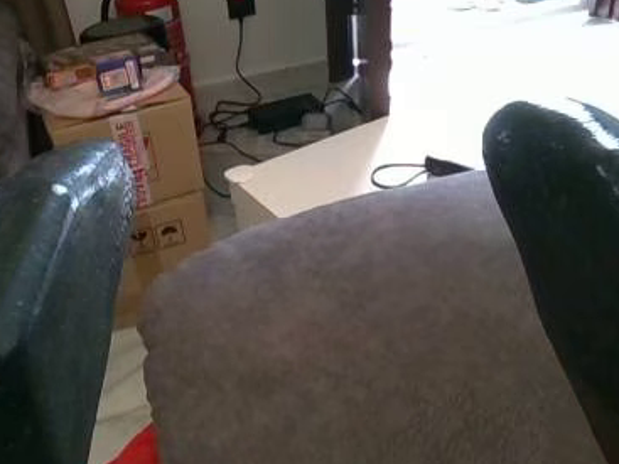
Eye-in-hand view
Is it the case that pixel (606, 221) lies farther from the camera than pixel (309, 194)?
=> No.
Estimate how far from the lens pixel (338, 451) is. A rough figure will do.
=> From where the picture was taken, pixel (338, 451) is about 370 millimetres away.
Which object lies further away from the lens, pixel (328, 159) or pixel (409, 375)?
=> From the camera's viewpoint, the farther of pixel (328, 159) and pixel (409, 375) is pixel (328, 159).
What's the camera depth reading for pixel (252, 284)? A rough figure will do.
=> Along the camera's viewing axis, pixel (252, 284) is 432 millimetres out.
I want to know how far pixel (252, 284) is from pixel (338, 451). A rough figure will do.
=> A string stretched from pixel (252, 284) to pixel (338, 451) would measure 117 millimetres.
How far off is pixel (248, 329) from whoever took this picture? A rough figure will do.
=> Pixel (248, 329) has a depth from the camera of 407 millimetres.
